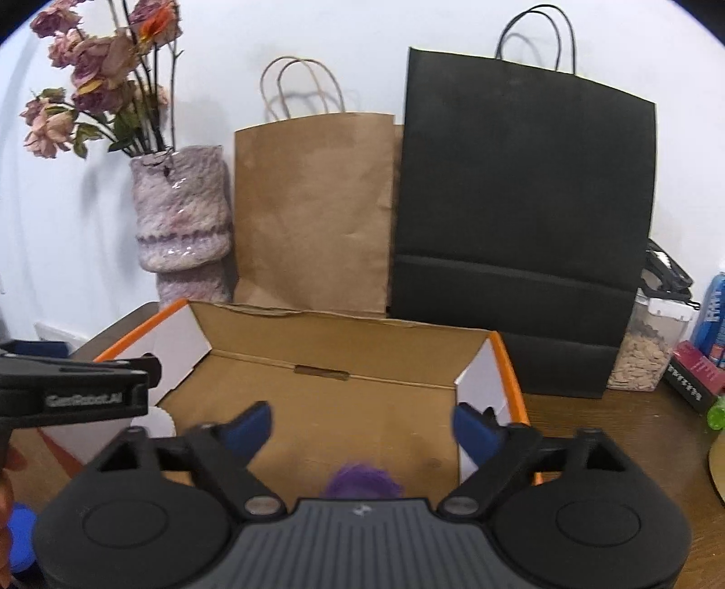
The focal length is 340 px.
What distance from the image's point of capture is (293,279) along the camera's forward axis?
37.7 cm

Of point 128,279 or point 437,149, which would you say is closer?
point 437,149

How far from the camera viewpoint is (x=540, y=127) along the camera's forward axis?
0.225 metres

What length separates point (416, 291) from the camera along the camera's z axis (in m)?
0.309

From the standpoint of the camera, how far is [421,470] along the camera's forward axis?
0.237 m

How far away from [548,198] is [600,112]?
108 millimetres

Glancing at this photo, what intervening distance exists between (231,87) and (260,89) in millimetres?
49

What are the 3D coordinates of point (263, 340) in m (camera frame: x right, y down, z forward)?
(-0.106, 0.013, 0.346)

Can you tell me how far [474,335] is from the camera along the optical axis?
294 mm

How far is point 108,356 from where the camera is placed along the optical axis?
0.229 metres

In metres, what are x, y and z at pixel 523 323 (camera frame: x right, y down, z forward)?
(0.153, -0.004, 0.298)

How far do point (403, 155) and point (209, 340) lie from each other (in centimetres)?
28.4

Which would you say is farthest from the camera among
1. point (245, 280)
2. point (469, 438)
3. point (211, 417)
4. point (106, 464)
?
point (245, 280)

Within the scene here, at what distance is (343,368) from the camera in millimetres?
341

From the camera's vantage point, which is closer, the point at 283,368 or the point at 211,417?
the point at 211,417

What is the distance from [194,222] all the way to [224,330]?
0.434ft

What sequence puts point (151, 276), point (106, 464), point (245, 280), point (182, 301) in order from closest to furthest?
point (106, 464) → point (182, 301) → point (245, 280) → point (151, 276)

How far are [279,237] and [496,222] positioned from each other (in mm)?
234

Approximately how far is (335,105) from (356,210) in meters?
0.152

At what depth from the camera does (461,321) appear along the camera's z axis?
31.2cm

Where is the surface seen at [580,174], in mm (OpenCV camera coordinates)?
(192, -136, 230)

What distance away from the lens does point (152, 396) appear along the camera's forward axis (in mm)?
271

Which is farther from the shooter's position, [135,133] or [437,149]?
[135,133]
